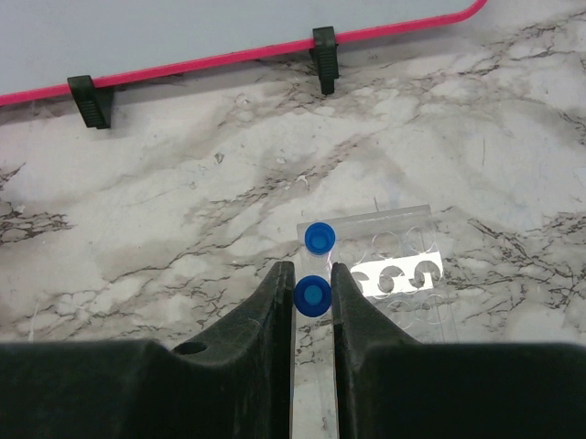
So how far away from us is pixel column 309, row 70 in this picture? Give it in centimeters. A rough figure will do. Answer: 28 centimeters
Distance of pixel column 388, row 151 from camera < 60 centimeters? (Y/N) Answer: Y
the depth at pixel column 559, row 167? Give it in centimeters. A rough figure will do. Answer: 25 centimeters
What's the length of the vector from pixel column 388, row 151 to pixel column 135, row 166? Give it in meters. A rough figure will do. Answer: 0.17 meters
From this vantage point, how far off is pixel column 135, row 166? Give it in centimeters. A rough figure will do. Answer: 27 centimeters
